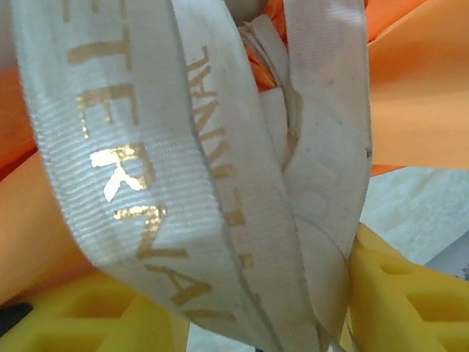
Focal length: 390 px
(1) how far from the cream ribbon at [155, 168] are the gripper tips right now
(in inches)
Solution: The cream ribbon at [155, 168] lies roughly 1.8 inches from the fingertips.
